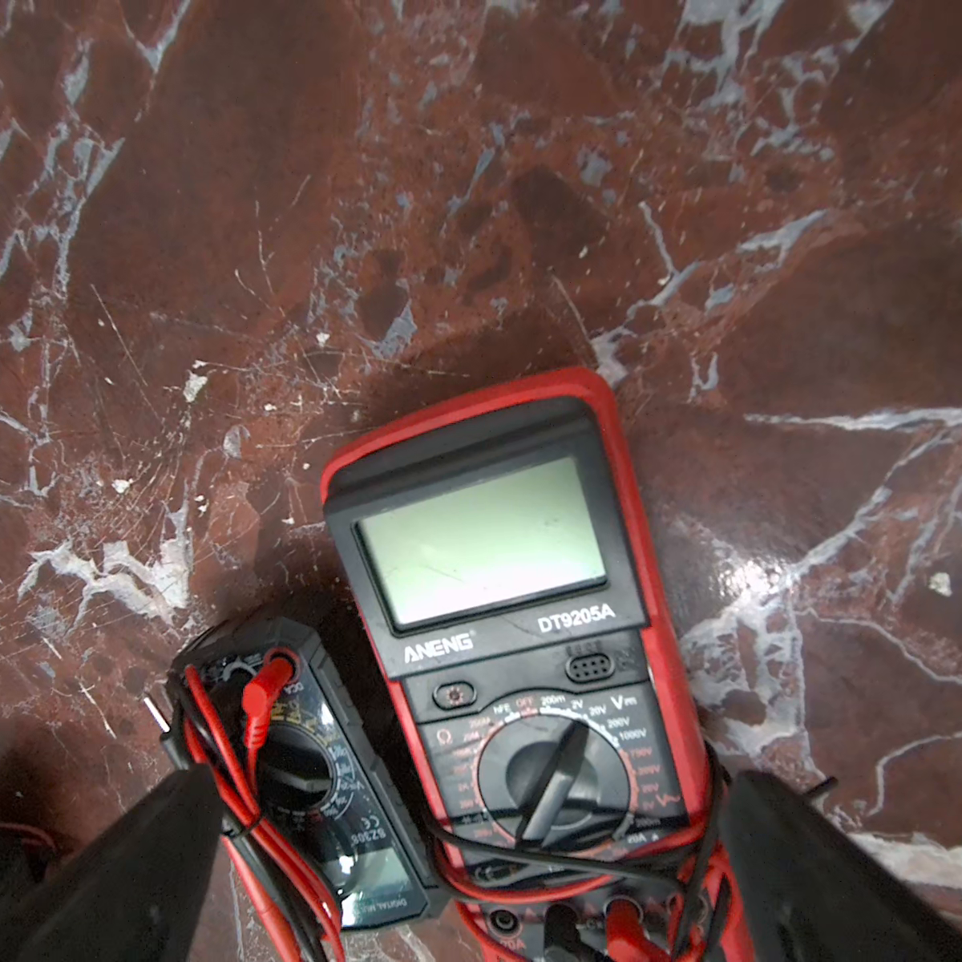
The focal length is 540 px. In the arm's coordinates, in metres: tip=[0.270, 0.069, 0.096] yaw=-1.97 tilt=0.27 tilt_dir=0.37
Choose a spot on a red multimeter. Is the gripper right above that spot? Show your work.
Red multimeter: at (515, 666)
Going straight down, the gripper lands at: (510, 618)
Gap right in the image: about 0.002 m
Gap up in the image: about -0.014 m
Image right, in the arm's axes = (cos(yaw), sin(yaw)) = (cos(-1.97), sin(-1.97)) = (-0.389, -0.921)
Image up, in the arm's axes = (-sin(yaw), cos(yaw)) = (0.921, -0.389)
Move = gap right * image right + gap up * image up = 0.002 * (-0.389, -0.921) + (-0.014) * (0.921, -0.389) = (-0.014, 0.004) m
New position = tip + move = (0.270, 0.069) + (-0.014, 0.004) = (0.256, 0.073) m
Length of the move = sqrt((-0.014)^2 + 0.004^2) = 0.015 m
Lined up (within 0.02 m)? 0.015 < 0.02, so yes
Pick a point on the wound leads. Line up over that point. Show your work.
Wound leads: at (547, 879)
Going straight down, the gripper lands at: (510, 618)
Gap right in the image: about 0.014 m
Gap up in the image: about -0.075 m
Image right, in the arm's axes = (cos(yaw), sin(yaw)) = (cos(-1.97), sin(-1.97)) = (-0.389, -0.921)
Image up, in the arm's axes = (-sin(yaw), cos(yaw)) = (0.921, -0.389)
Move = gap right * image right + gap up * image up = 0.014 * (-0.389, -0.921) + (-0.075) * (0.921, -0.389) = (-0.075, 0.016) m
New position = tip + move = (0.270, 0.069) + (-0.075, 0.016) = (0.195, 0.085) m
Length of the move = sqrt((-0.075)^2 + 0.016^2) = 0.077 m
Lined up before moving (within 0.02 m)? 0.077 >= 0.02, so no
